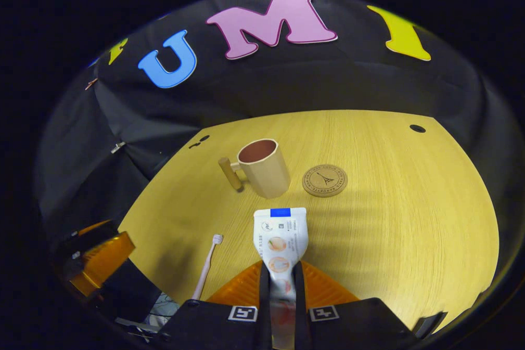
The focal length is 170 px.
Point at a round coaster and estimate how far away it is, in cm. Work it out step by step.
Pixel: (324, 179)
Endpoints: (303, 180), (347, 180)
Apparent size = 347 - 303 = 44 px
Physical size ≈ 9.1 cm
Distance from the camera = focal length · physical size / apparent size = 170 · 9.1 / 44 = 35.2 cm
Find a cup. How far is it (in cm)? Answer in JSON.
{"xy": [261, 165], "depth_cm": 27.6}
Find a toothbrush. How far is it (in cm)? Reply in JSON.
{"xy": [218, 237], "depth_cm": 28.7}
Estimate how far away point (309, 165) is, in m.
0.377
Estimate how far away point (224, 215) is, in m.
0.338
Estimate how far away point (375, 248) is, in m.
0.207
